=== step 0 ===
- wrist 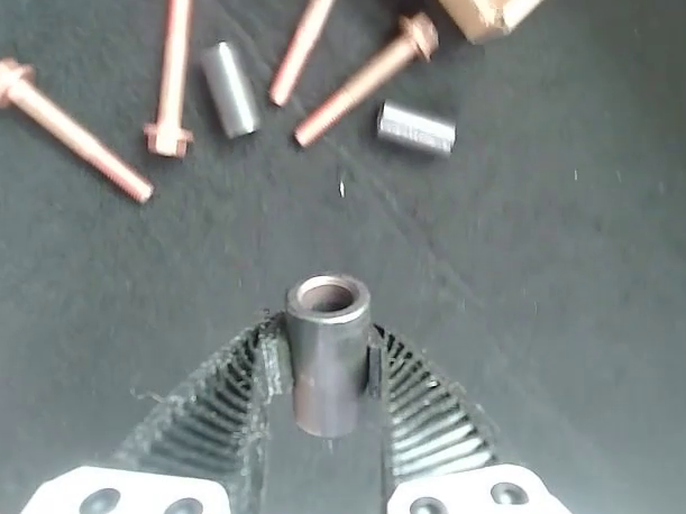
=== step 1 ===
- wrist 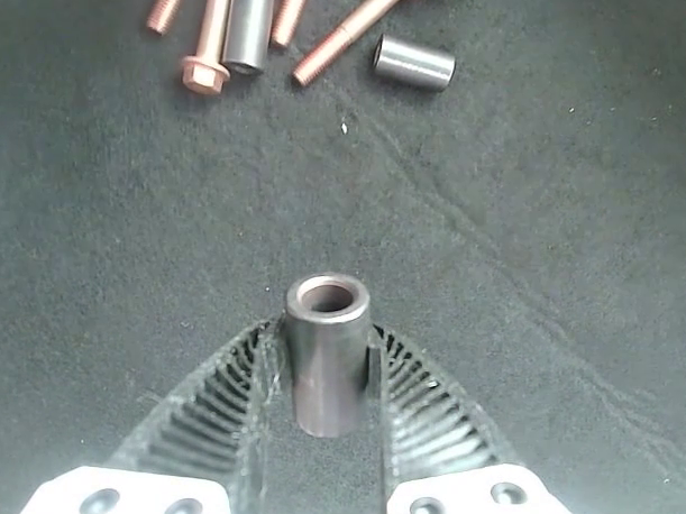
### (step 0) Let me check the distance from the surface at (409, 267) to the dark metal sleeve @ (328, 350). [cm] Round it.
About 16 cm.

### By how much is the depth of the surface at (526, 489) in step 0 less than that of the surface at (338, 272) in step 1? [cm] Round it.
17 cm.

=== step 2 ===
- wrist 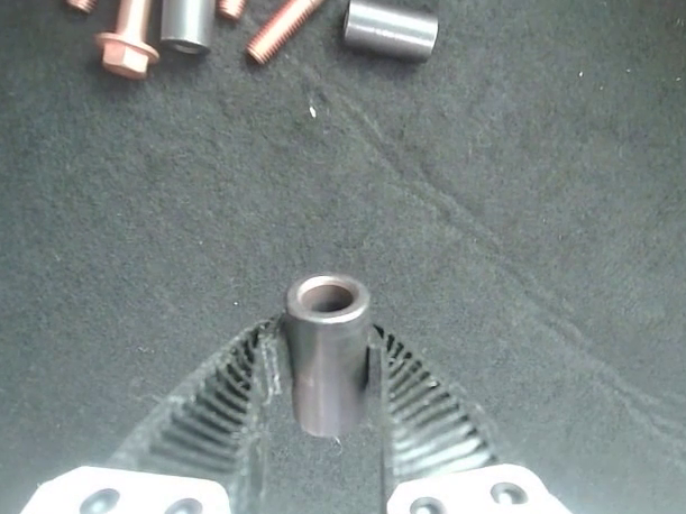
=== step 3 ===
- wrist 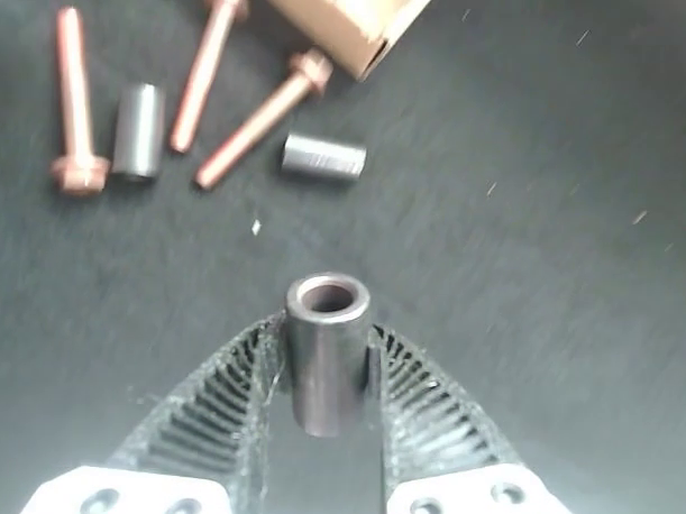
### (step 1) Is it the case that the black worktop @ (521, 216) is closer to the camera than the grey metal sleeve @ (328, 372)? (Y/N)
N.

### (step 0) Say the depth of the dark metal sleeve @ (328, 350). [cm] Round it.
About 11 cm.

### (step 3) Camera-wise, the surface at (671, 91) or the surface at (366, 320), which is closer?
The surface at (366, 320).

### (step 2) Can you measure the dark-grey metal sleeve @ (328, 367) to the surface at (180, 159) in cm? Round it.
About 12 cm.

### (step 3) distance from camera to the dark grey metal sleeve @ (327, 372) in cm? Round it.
About 12 cm.

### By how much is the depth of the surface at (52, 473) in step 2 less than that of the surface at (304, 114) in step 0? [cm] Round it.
4 cm.

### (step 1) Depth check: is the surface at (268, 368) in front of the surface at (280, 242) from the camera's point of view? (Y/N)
Y.

